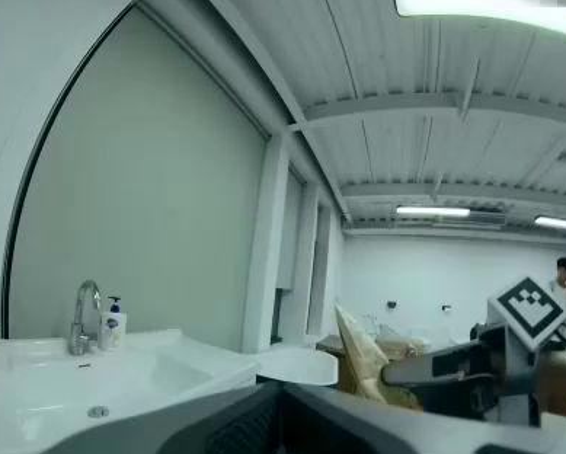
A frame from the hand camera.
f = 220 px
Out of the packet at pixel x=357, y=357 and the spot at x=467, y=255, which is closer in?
Going with the packet at pixel x=357, y=357.

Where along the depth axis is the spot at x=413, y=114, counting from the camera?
It's about 177 cm away.

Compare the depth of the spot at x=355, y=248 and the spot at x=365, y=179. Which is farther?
I think the spot at x=355, y=248.

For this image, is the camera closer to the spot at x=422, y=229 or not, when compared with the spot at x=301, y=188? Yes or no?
no

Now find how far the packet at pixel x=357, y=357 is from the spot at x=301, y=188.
Roughly 289 cm.

